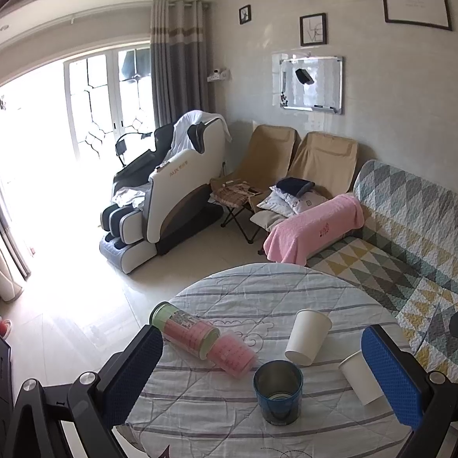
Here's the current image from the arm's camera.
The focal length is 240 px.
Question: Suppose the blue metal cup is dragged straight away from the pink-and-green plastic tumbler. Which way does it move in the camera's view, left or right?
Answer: Right.

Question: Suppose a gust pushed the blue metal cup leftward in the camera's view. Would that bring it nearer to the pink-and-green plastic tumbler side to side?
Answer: Yes.

